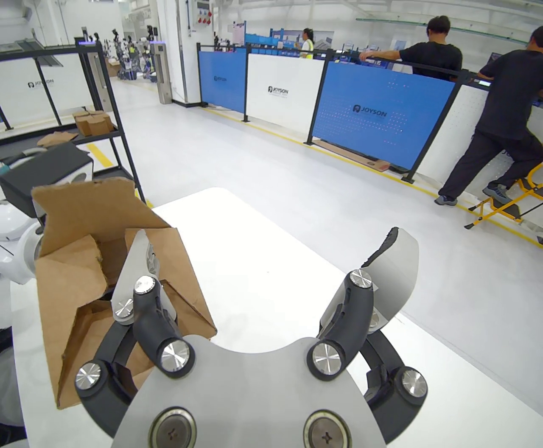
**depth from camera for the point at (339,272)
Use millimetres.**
about 475 mm

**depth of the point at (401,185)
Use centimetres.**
about 220.8 cm

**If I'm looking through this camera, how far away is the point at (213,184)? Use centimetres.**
about 198.0 cm

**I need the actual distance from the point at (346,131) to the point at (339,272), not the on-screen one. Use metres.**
about 2.684 m

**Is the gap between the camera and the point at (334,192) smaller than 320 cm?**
yes

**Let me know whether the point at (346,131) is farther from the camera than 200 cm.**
yes

